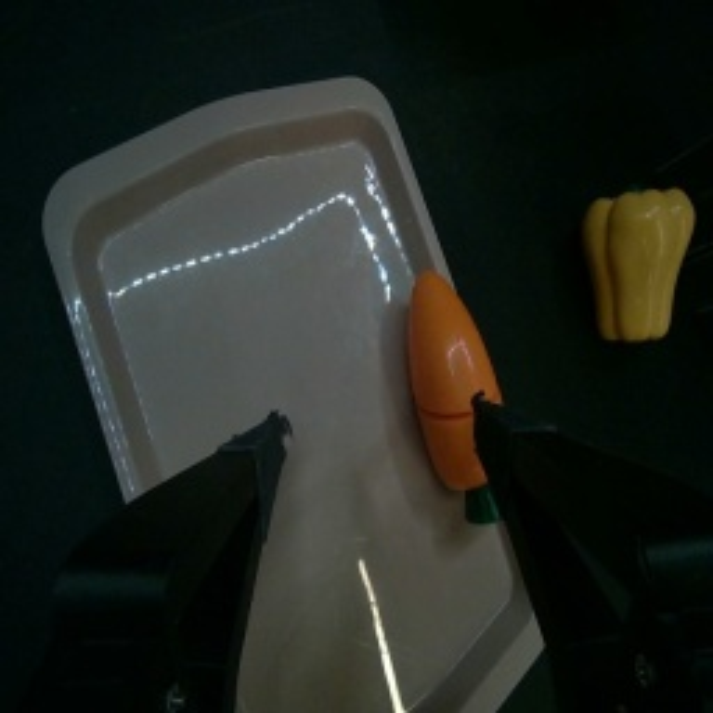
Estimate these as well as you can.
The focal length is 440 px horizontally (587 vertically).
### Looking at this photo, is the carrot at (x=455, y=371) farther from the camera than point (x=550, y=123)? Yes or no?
No

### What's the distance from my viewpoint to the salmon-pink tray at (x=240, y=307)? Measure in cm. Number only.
17.4

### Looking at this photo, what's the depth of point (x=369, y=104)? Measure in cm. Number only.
19.8

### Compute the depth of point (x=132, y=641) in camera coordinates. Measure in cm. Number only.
6.9

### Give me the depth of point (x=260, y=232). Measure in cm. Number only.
18.1

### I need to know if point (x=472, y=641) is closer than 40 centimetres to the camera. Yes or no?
Yes

